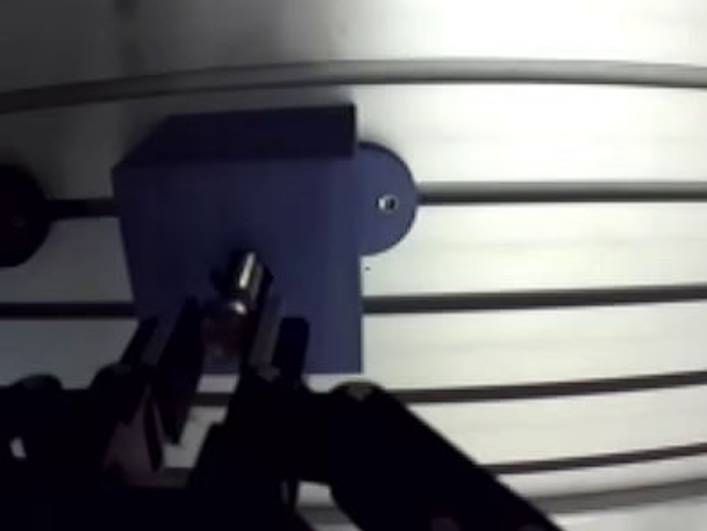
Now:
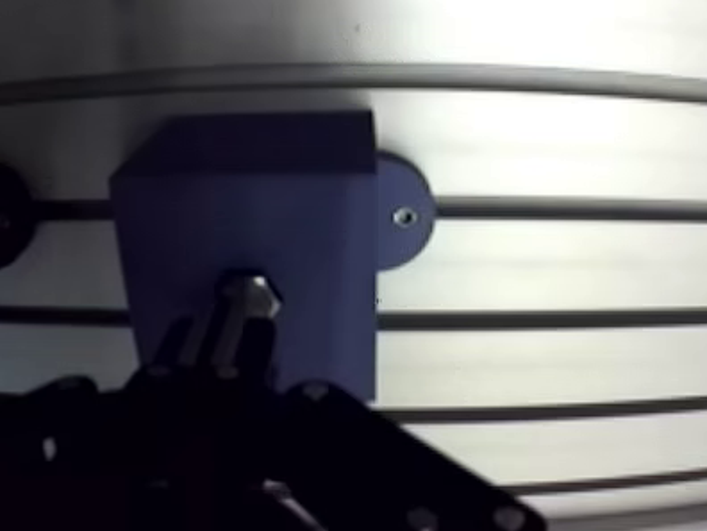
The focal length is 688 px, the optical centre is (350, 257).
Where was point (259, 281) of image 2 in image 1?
[255, 263]
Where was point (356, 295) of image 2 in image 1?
[341, 280]
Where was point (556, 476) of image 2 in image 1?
[552, 453]
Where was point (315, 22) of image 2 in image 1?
[303, 24]
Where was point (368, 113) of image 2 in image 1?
[351, 107]
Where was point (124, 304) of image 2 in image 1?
[129, 297]
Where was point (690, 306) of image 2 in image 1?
[673, 283]
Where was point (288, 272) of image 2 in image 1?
[282, 254]
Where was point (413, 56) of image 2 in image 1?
[396, 52]
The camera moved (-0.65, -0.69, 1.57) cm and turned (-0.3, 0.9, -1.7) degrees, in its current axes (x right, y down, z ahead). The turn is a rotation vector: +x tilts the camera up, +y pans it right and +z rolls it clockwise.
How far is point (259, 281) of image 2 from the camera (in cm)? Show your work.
Same point in image 1: (255, 263)
Lens distortion: small
Without the rotation = (255, 263) rotated by (0.3, -0.9, 1.7) degrees = (244, 256)
Disparity in y = 256 − 281 = -25 px
Pixels from centre = 256 − 257 = -1 px
Depth = (focal length × move down − pixels from centre × move ahead) / disparity = (688 × (-0.69) − (-1) × 1.57) / (-25) = (-474.72 − (-1.57)) / (-25) = -473.15 / (-25) = 18.9 cm
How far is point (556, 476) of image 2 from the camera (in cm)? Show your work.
Same point in image 1: (552, 453)
Lens distortion: too large to triangulate
Estimated depth ≈ 31.8 cm
